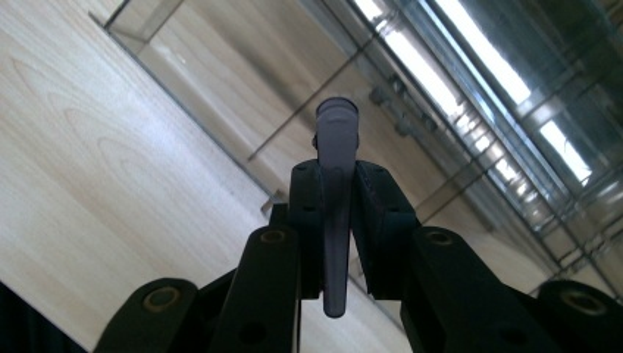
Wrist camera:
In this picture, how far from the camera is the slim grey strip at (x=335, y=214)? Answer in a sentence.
It's 96 mm away.
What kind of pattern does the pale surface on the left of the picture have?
Wood grain
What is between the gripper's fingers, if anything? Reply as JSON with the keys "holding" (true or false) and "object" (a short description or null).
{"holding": true, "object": "long, slim dark grey item with a rounded end"}
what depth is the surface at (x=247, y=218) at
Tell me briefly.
About 230 mm.
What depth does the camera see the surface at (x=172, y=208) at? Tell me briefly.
About 230 mm from the camera.
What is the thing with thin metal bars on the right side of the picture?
It looks like a metal wire rack or basket.
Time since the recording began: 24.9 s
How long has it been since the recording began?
24.9 s
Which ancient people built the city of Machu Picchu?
The Inca
